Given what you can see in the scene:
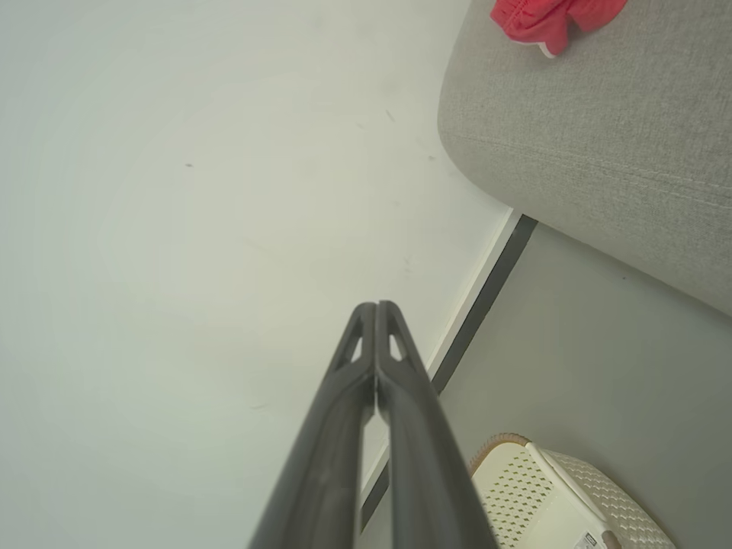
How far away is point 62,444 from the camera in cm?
63.9

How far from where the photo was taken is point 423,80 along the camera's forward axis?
21.72 inches

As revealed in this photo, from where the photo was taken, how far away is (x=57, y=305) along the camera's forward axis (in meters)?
0.563

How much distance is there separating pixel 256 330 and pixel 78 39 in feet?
1.436

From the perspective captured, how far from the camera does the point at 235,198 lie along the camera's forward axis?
560 millimetres

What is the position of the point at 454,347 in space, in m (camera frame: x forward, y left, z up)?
(0.736, -0.180, -0.147)

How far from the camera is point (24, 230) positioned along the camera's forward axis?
0.521 meters

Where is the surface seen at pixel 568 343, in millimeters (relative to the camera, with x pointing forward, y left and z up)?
(545, -311, -105)

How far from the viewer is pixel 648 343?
0.441 m

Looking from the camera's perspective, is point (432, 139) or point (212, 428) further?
point (212, 428)

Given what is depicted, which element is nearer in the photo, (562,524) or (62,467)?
(562,524)

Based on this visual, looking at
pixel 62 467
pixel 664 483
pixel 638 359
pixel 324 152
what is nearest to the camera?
pixel 664 483

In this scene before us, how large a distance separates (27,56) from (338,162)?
15.12 inches

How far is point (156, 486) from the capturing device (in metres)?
0.706

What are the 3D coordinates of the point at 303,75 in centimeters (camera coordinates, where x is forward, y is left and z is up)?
(52.2, 8.2, 26.5)

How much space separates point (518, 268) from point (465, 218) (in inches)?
6.06

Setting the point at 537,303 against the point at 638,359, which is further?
the point at 537,303

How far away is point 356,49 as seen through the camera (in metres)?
0.523

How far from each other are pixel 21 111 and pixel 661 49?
2.121 ft

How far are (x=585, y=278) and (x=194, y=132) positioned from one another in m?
0.591

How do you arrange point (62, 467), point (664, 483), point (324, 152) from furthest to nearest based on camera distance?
1. point (62, 467)
2. point (324, 152)
3. point (664, 483)

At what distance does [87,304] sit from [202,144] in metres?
0.297

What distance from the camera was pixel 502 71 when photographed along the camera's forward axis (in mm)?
334
